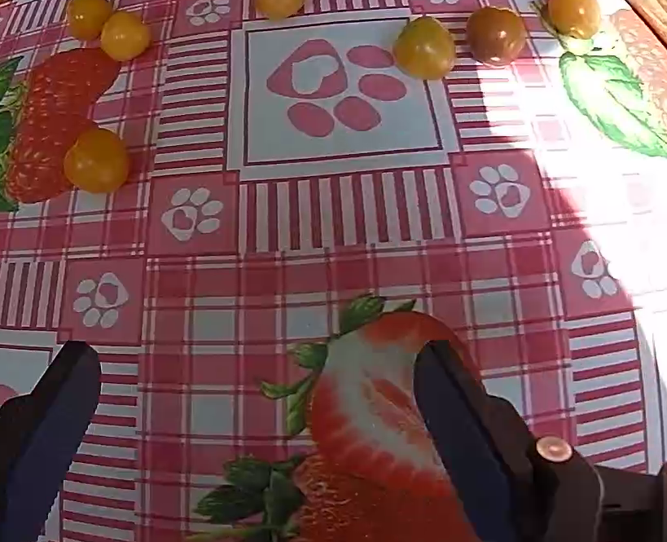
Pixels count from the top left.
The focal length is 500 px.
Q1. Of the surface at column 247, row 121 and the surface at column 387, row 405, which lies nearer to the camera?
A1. the surface at column 387, row 405

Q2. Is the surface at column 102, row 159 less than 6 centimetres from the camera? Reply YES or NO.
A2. NO

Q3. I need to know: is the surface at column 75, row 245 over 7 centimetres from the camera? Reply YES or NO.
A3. YES

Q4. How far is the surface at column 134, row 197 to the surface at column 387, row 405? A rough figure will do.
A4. about 10 centimetres

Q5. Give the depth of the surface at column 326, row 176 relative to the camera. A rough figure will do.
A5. about 16 centimetres

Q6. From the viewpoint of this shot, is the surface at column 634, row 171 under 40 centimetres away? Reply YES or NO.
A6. YES

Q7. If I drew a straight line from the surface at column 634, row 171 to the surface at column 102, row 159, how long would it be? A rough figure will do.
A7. about 18 centimetres

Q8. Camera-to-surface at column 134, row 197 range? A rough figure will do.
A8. about 16 centimetres

